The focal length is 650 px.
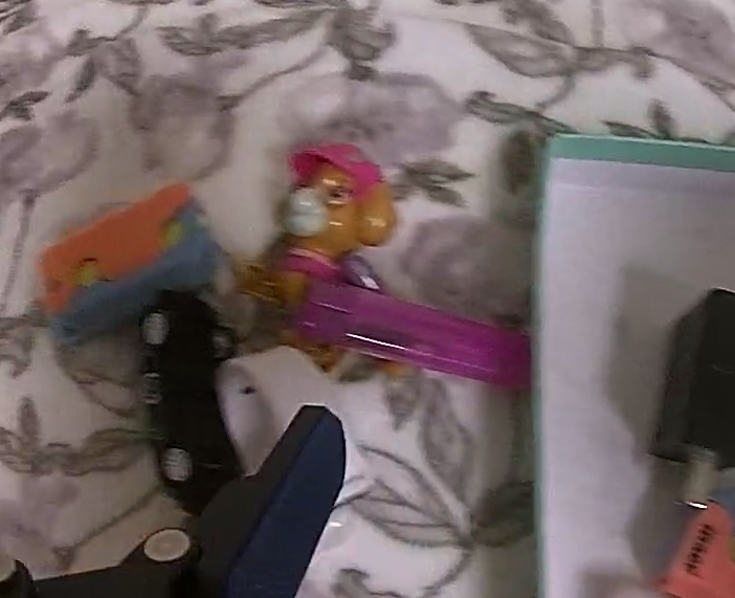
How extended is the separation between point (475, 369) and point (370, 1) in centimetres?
17.7

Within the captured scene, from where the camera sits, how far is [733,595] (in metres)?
0.159

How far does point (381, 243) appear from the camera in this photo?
238 millimetres

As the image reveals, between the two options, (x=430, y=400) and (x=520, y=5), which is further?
(x=520, y=5)

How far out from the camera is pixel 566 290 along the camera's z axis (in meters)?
0.222

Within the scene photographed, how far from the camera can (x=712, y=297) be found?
0.175 meters

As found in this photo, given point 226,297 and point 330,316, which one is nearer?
point 330,316

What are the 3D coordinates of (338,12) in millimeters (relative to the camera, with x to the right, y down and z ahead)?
(-18, -128, 273)

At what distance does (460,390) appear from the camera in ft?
0.711

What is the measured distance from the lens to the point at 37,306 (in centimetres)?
24.3

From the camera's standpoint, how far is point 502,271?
0.230 m

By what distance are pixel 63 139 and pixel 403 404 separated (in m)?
0.196

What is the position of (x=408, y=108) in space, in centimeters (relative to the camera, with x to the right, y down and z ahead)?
(1.5, -7.8, 25.8)

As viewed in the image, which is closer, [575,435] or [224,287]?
[575,435]

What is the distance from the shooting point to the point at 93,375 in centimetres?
23.0

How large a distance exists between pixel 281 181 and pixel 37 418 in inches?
5.36

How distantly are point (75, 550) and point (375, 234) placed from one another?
160mm

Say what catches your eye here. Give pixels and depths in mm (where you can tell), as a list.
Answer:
- black charger block (717, 371): 168 mm
- pink pup dispenser (380, 303): 200 mm
- coral pink case (731, 580): 161 mm
- orange case (124, 266): 223 mm
- teal-rimmed white tray (542, 324)
- black strap (186, 397): 198 mm
